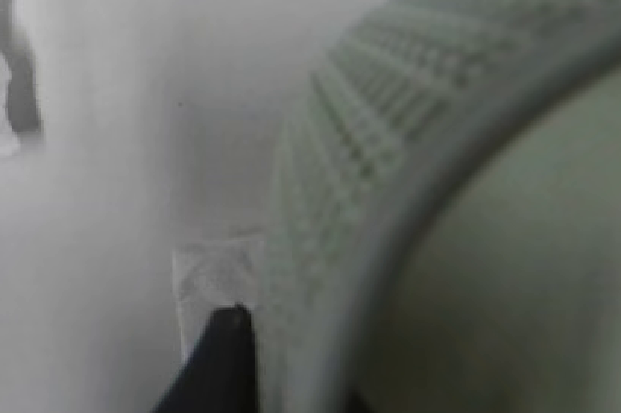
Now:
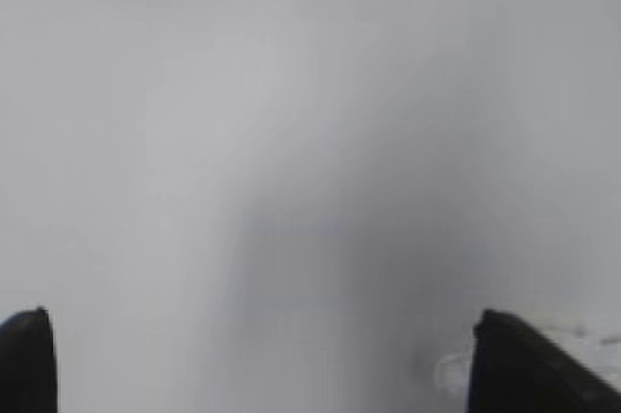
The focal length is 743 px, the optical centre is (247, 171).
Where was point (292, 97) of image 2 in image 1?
out of view
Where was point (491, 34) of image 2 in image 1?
out of view
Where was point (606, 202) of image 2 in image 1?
out of view
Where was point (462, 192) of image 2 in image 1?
out of view
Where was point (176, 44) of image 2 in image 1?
out of view
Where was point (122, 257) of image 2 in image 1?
out of view
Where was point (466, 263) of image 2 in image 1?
out of view
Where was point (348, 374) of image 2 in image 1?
out of view
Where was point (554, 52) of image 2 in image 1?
out of view
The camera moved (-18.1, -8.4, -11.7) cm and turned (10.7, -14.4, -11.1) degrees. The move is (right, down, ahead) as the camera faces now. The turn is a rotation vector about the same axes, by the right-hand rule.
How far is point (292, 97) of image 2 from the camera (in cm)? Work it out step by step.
In image 1: out of view, so can't triangulate
Depth ≈ 31.3 cm
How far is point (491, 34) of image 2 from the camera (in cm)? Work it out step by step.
In image 1: out of view, so can't triangulate
Depth ≈ 30.2 cm
